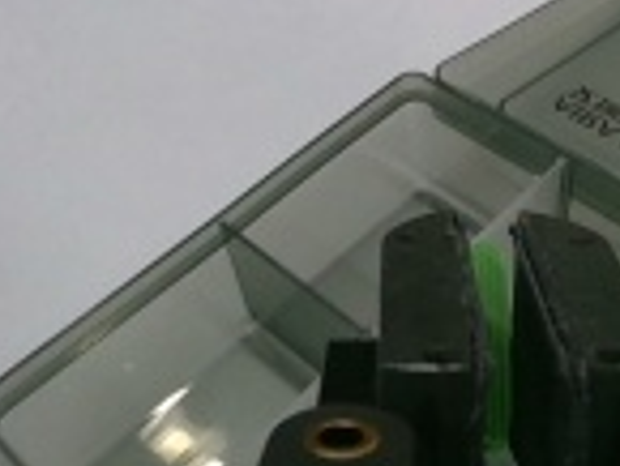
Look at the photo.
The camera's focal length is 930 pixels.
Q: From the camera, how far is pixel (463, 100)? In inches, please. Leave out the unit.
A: 8.9
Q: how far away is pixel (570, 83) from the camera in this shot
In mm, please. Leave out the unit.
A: 256
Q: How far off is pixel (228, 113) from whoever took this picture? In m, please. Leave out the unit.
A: 0.298
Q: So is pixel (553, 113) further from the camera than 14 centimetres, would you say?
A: yes
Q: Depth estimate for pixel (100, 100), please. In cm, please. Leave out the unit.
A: 31.1
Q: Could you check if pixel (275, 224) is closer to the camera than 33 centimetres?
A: yes
